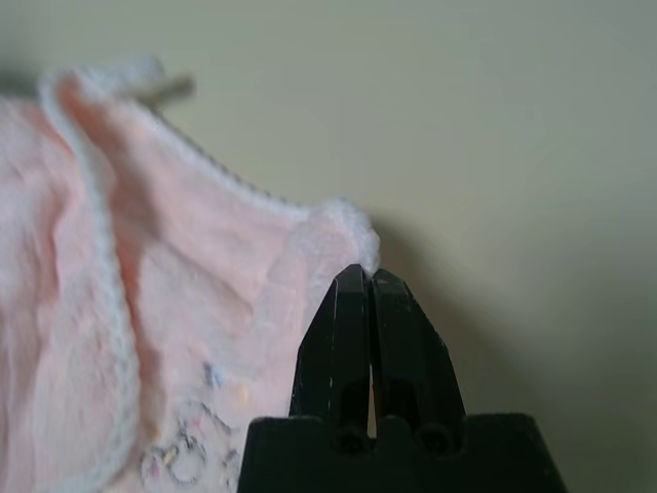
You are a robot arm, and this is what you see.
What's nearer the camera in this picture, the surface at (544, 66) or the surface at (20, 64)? surface at (544, 66)
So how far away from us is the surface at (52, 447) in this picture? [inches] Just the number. 6.4
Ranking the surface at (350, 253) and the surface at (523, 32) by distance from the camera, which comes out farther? surface at (523, 32)
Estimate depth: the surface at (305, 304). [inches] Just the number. 6.0
